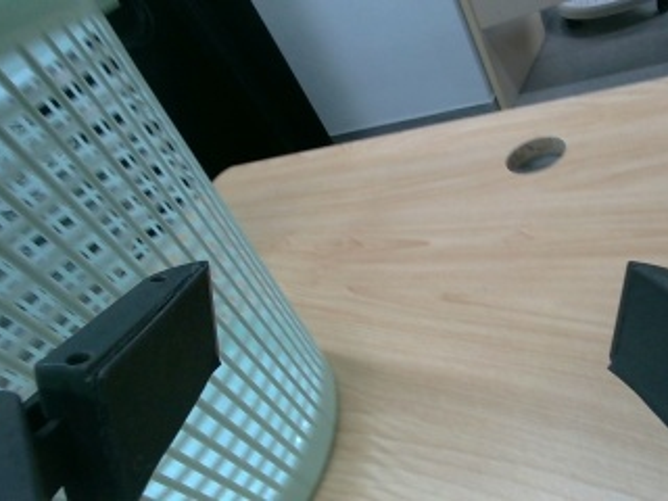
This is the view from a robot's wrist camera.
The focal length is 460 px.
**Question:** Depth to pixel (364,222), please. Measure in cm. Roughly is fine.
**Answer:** ~44 centimeters

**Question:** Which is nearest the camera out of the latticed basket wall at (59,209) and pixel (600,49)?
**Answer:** the latticed basket wall at (59,209)

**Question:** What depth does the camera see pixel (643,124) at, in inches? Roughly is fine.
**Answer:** ~13 inches

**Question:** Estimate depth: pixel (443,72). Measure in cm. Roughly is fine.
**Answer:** ~158 centimeters

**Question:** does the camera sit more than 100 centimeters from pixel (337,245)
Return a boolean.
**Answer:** false

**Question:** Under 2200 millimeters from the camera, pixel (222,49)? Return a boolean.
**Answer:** true

